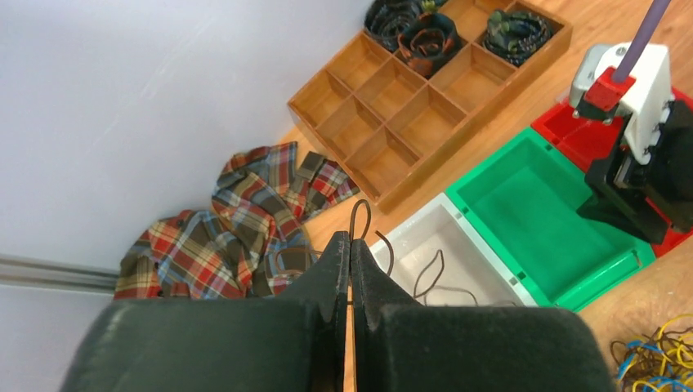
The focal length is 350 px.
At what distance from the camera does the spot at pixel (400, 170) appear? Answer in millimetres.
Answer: 528 millimetres
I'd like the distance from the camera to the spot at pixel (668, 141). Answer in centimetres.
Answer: 25.0 centimetres
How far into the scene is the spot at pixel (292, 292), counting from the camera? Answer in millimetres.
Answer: 84 millimetres
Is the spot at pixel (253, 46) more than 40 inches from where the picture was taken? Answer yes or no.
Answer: no
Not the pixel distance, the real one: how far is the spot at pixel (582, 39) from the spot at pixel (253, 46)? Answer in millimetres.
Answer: 461 millimetres
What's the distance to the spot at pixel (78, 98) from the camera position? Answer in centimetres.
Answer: 42.2 centimetres
